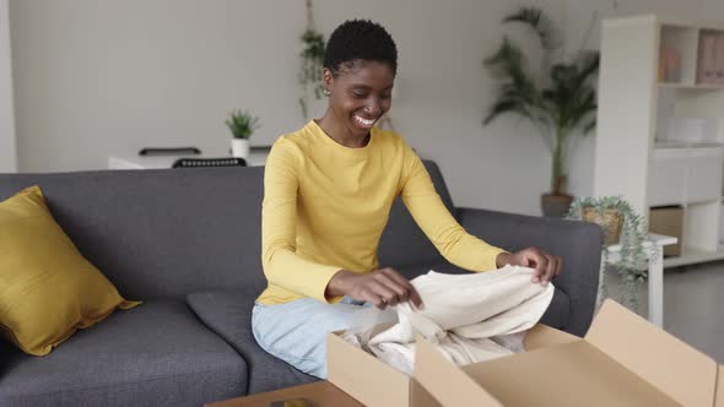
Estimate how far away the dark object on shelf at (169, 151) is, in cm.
482.4
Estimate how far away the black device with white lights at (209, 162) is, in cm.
349.6
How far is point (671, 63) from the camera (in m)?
4.73
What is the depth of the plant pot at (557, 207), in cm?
665.2
